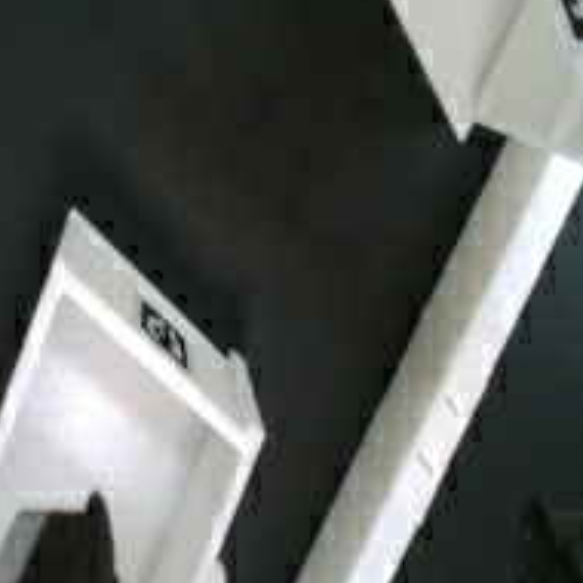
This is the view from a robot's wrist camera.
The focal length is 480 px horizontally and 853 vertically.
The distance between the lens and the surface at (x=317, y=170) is 22.4 cm.
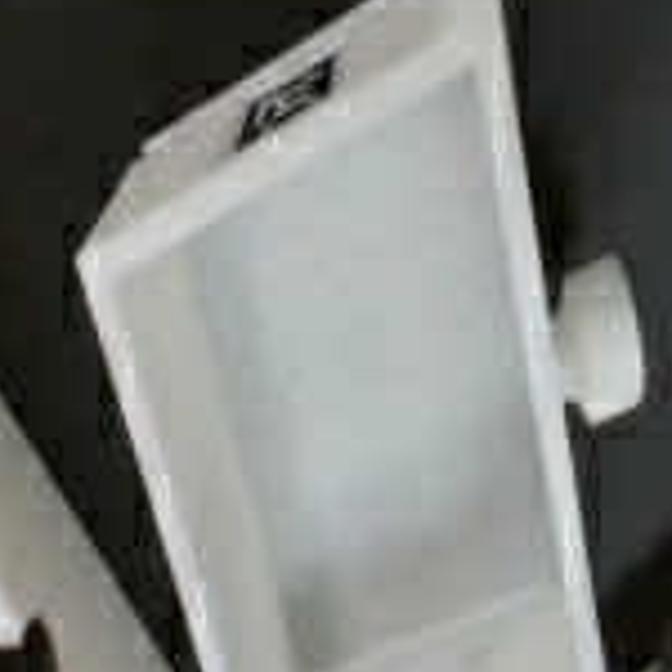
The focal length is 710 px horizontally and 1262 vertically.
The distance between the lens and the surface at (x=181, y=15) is 16.6 cm.
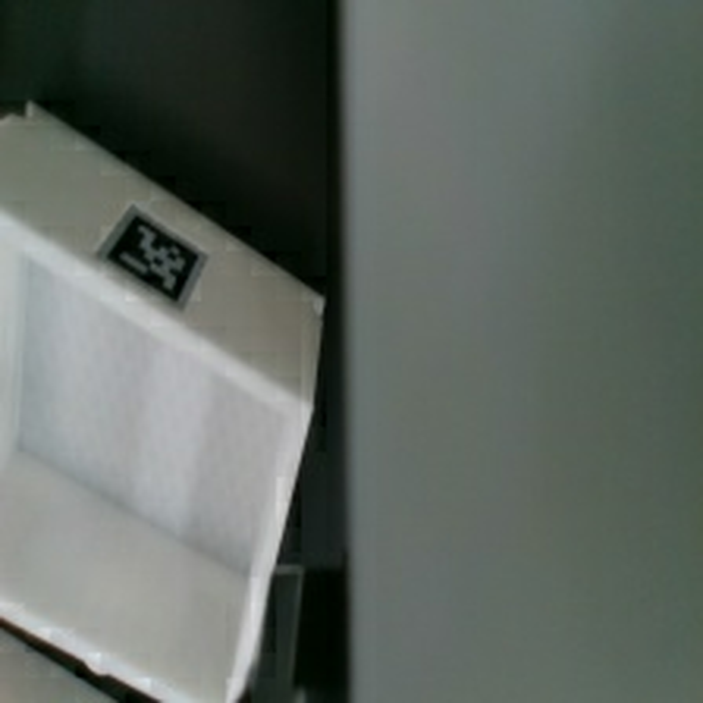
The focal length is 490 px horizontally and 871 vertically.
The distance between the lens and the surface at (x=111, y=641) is 17.0 cm.
